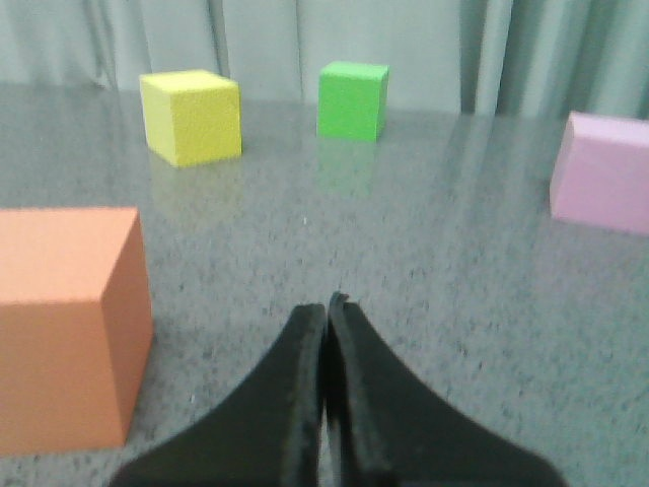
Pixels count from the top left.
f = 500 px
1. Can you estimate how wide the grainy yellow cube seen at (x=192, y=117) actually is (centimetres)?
About 8.2 centimetres
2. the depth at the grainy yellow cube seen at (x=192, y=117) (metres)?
About 0.398 metres
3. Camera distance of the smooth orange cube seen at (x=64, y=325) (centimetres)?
About 15.1 centimetres
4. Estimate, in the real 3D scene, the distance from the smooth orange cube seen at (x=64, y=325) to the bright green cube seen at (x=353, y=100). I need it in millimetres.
About 375 millimetres
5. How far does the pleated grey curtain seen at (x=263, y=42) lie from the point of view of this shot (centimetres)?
About 59.3 centimetres
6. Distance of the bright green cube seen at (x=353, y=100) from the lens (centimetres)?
About 48.0 centimetres
